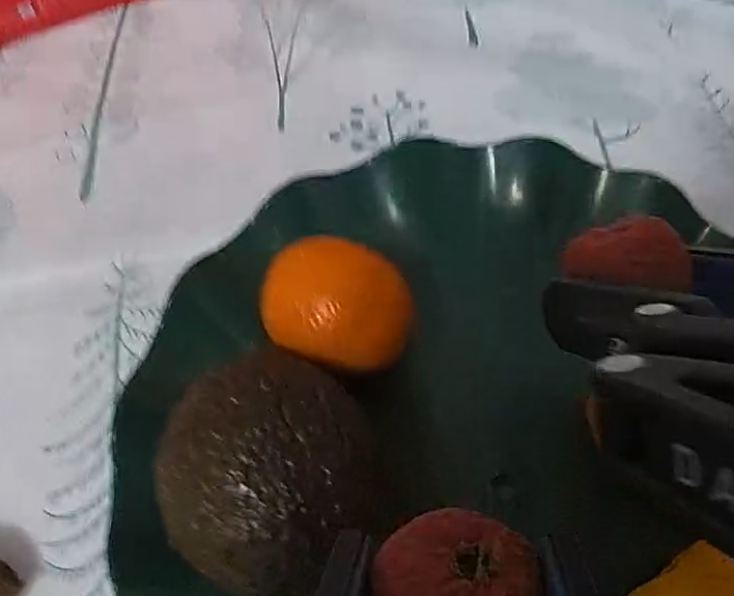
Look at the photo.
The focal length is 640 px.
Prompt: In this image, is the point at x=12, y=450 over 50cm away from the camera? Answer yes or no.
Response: No

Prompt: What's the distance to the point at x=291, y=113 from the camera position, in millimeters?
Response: 271mm or so.

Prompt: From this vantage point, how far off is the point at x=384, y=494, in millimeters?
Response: I'd estimate 155mm.

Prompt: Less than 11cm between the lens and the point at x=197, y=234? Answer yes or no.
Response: No

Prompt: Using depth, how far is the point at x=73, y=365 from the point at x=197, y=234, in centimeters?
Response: Around 6.9cm, point to point.

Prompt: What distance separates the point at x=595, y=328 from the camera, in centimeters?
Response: Roughly 13.0cm.

